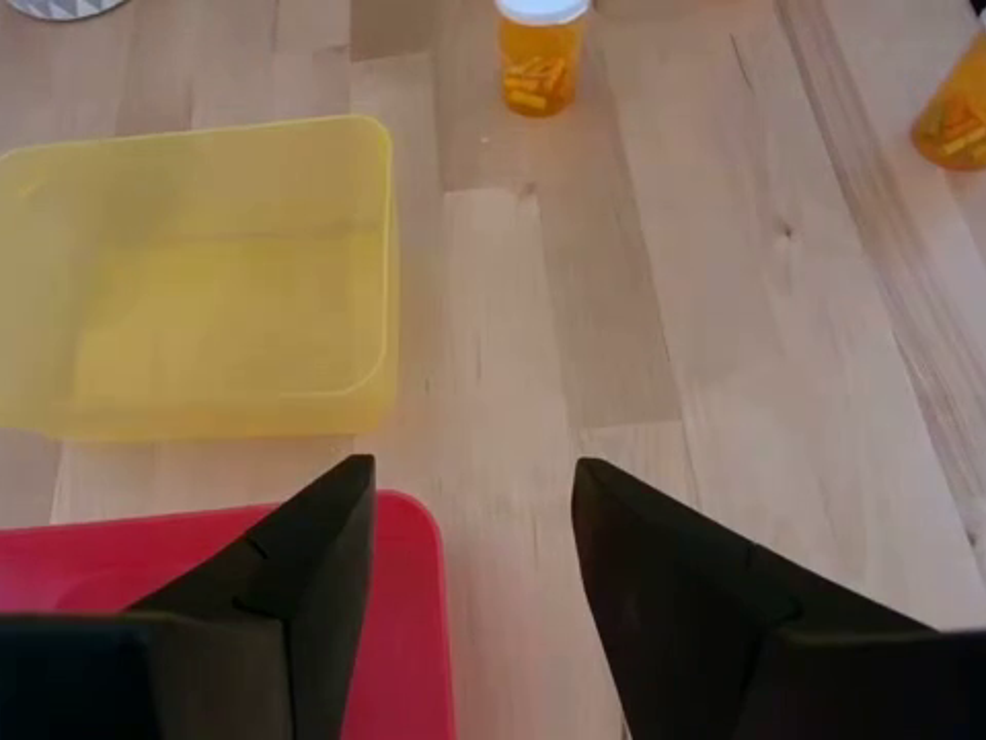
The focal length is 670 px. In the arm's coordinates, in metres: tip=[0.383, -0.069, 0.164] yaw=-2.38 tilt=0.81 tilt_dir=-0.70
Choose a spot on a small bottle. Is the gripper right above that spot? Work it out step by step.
Small bottle: at (545, 58)
Spot straight below the gripper: (495, 614)
Offset right in the picture ≈ 0.038 m
Offset up in the picture ≈ 0.247 m
Picture right, in the arm's axes = (cos(yaw), sin(yaw)) = (cos(-2.38), sin(-2.38)) = (-0.724, -0.690)
Picture up, in the arm's axes = (-sin(yaw), cos(yaw)) = (0.690, -0.724)
Move = offset right × picture right + offset up × picture up = 0.038 × (-0.724, -0.690) + 0.247 × (0.690, -0.724) = (0.143, -0.205) m
New position = tip + move = (0.383, -0.069) + (0.143, -0.205) = (0.526, -0.274) m
Length of the move = √(0.143² + (-0.205)²) = 0.250 m
Lined up (within 0.02 m)? 0.250 ≥ 0.02, so no
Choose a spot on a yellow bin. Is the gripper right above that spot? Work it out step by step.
Yellow bin: at (171, 307)
Spot straight below the gripper: (495, 614)
Offset right in the picture ≈ -0.153 m
Offset up in the picture ≈ 0.147 m
Picture right, in the arm's axes = (cos(yaw), sin(yaw)) = (cos(-2.38), sin(-2.38)) = (-0.724, -0.690)
Picture up, in the arm's axes = (-sin(yaw), cos(yaw)) = (0.690, -0.724)
Move = offset right × picture right + offset up × picture up = -0.153 × (-0.724, -0.690) + 0.147 × (0.690, -0.724) = (0.212, -0.001) m
New position = tip + move = (0.383, -0.069) + (0.212, -0.001) = (0.595, -0.070) m
Length of the move = √(0.212² + (-0.001)²) = 0.212 m
Lined up (within 0.02 m)? 0.212 ≥ 0.02, so no
